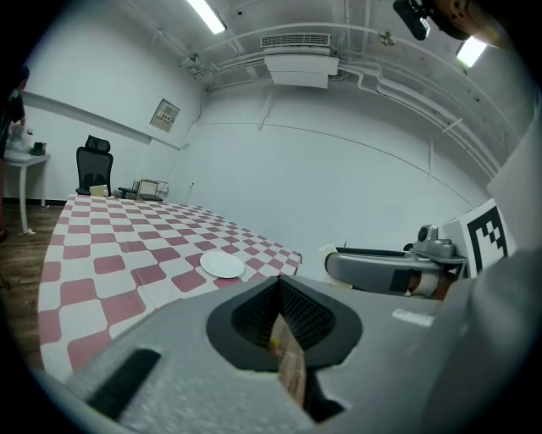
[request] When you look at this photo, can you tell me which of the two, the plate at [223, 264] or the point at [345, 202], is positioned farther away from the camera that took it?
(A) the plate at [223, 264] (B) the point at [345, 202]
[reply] B
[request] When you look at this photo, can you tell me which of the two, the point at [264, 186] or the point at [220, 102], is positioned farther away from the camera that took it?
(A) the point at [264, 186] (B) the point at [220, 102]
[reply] B
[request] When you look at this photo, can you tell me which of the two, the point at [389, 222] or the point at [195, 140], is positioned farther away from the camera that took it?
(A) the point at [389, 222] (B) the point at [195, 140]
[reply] B
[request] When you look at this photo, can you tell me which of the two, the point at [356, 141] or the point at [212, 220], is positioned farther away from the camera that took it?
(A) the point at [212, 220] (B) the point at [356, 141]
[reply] B
